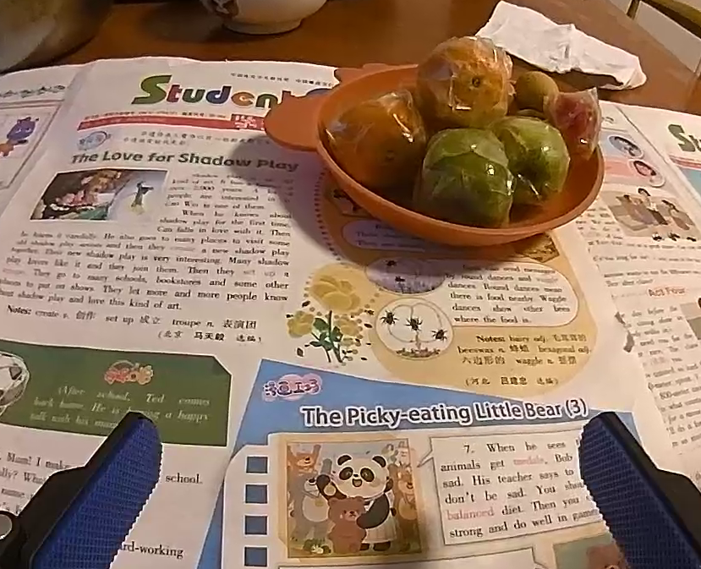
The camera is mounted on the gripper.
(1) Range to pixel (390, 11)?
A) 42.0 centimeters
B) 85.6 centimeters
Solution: A) 42.0 centimeters
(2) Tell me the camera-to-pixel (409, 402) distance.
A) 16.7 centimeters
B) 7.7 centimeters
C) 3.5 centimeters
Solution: A) 16.7 centimeters
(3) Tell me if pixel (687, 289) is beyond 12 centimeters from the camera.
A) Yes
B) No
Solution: A) Yes
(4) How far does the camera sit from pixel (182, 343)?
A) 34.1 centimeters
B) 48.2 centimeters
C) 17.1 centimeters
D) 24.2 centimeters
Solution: C) 17.1 centimeters
